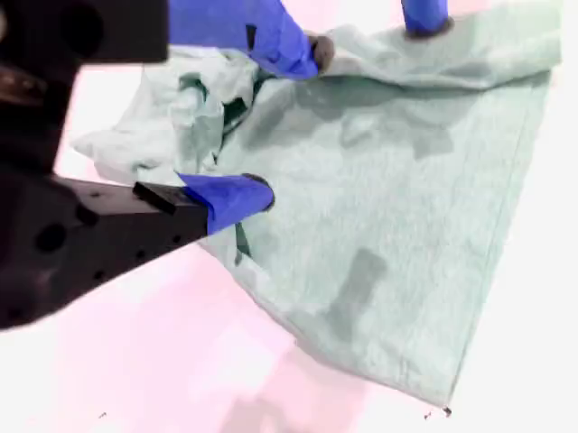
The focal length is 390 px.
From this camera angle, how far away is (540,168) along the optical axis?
0.144m

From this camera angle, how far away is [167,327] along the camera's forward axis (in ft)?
0.689

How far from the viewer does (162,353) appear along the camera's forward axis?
0.670 ft

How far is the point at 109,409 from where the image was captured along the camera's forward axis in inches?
8.10

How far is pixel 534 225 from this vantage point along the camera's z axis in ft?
0.458

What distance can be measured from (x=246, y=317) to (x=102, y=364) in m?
0.100

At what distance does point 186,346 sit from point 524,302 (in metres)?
0.154

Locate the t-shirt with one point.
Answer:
(406, 207)

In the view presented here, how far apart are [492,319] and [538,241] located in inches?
1.35

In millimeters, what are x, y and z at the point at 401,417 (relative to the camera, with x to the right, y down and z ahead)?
(32, 79, 137)

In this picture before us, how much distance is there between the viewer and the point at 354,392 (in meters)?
0.149

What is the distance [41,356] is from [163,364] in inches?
4.43

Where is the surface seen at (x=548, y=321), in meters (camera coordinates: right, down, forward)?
(0.077, 0.040, 0.128)

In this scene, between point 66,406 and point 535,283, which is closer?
point 535,283

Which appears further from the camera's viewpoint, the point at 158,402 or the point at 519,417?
the point at 158,402

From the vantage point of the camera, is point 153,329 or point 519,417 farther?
point 153,329

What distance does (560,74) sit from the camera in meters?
0.157

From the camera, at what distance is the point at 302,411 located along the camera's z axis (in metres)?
0.156
